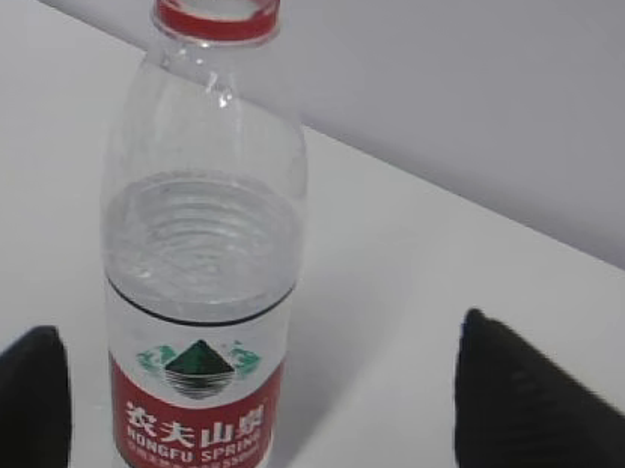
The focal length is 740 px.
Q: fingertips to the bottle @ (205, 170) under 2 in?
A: No
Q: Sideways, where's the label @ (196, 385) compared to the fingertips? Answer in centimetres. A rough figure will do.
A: Left by 2 cm
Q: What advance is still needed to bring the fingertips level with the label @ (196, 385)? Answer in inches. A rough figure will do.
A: Approx. 3 in
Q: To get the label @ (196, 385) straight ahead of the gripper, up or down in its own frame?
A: Down
